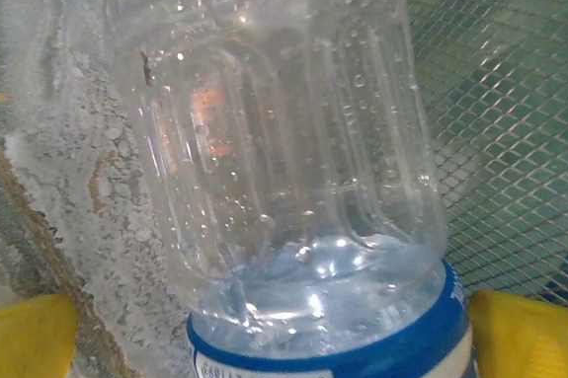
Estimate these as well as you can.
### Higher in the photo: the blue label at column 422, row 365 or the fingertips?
In the photo, the fingertips appear higher than the blue label at column 422, row 365.

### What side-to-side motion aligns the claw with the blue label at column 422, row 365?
It's 0.028 m right.

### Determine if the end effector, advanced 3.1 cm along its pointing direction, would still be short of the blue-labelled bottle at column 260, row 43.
yes

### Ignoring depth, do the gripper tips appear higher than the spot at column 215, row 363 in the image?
Yes.

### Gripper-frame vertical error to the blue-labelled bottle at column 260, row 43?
Go 0.057 m up.

